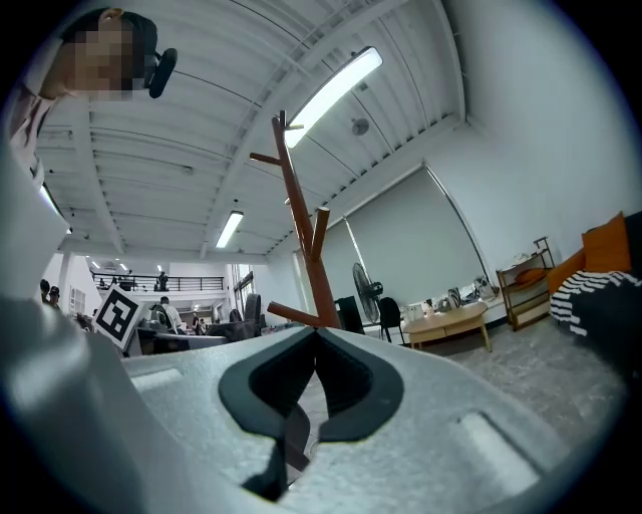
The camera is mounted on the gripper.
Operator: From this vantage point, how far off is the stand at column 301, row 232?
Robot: About 28.2 cm from the camera.
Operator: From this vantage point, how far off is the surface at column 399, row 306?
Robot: About 224.4 cm from the camera.
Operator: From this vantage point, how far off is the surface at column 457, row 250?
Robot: About 172.3 cm from the camera.
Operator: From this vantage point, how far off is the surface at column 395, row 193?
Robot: About 237.8 cm from the camera.
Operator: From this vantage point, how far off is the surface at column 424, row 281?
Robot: About 202.1 cm from the camera.
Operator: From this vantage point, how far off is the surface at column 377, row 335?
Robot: About 219.1 cm from the camera.
